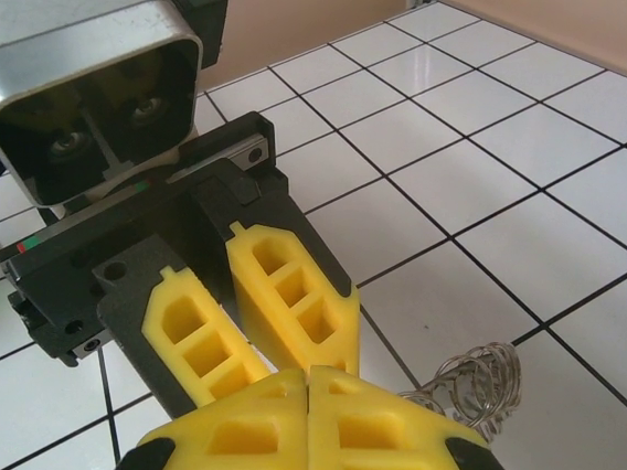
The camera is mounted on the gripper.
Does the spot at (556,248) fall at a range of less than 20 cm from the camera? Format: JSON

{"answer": false}

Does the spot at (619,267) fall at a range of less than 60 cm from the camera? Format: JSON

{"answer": true}

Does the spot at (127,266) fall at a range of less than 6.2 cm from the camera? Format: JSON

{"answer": false}

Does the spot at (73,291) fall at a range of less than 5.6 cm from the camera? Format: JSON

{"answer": false}

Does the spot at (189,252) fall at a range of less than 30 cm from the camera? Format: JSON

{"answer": true}

